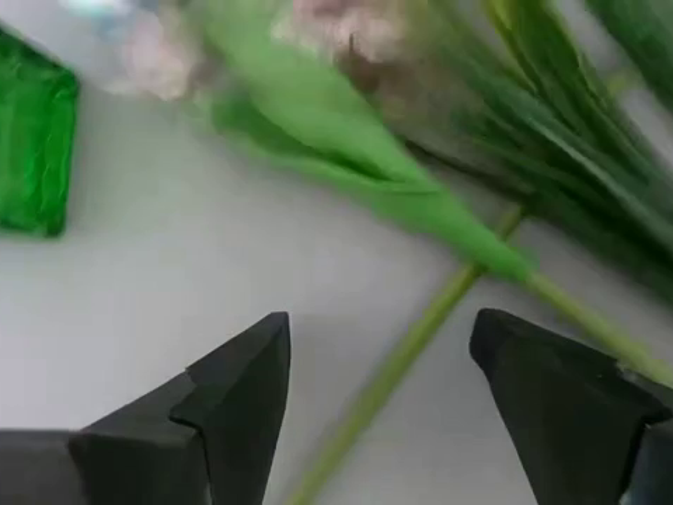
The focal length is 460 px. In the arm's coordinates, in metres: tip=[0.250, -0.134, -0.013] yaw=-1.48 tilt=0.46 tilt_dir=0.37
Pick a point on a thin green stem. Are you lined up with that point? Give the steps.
Thin green stem: at (383, 386)
Going straight down, the gripper lands at: (383, 336)
Error right in the image: about 0.000 m
Error up in the image: about -0.011 m
Image right, in the arm's axes = (cos(yaw), sin(yaw)) = (cos(-1.48), sin(-1.48)) = (0.091, -0.996)
Image up, in the arm's axes = (-sin(yaw), cos(yaw)) = (0.996, 0.091)
Move = error right * image right + error up * image up = 0.000 * (0.091, -0.996) + (-0.011) * (0.996, 0.091) = (-0.011, -0.001) m
Goal = tip + move = (0.250, -0.134) + (-0.011, -0.001) = (0.239, -0.135) m
Length of the move = sqrt((-0.011)^2 + (-0.001)^2) = 0.011 m
Lined up (within 0.02 m)? 0.011 < 0.02, so yes
